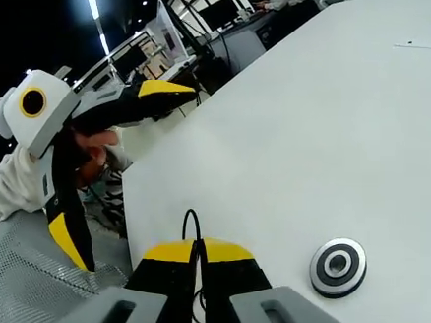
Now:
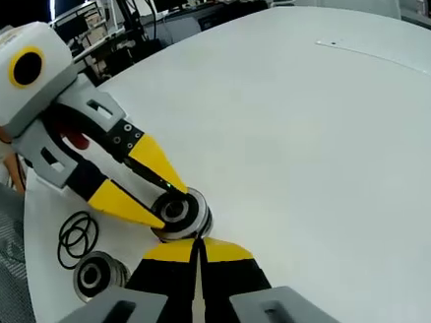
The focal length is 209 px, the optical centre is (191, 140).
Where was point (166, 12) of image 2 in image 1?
[221, 29]
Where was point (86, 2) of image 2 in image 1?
[136, 33]
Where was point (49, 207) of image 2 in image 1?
hidden
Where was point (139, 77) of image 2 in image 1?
[229, 107]
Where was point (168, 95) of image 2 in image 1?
[275, 128]
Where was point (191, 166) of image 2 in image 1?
[331, 214]
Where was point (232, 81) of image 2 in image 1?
[338, 106]
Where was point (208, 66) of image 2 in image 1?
[303, 89]
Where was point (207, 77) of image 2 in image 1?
[309, 103]
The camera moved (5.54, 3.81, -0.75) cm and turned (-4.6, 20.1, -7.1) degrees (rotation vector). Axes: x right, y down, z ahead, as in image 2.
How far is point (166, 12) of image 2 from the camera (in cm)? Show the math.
Match in image 1: (221, 29)
Lens distortion: too large to triangulate
Depth: about 247.3 cm
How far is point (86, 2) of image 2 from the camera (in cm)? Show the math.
Match in image 1: (136, 33)
Lens distortion: too large to triangulate
Depth: about 426.9 cm
